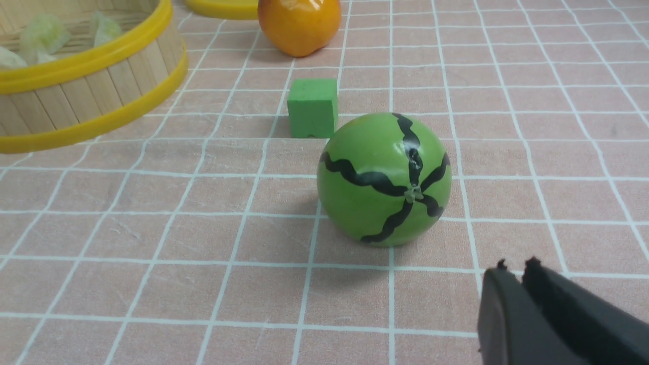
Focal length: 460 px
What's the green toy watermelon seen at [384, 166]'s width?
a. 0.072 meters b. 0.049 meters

a

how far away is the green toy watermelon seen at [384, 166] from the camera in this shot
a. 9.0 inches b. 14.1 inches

a

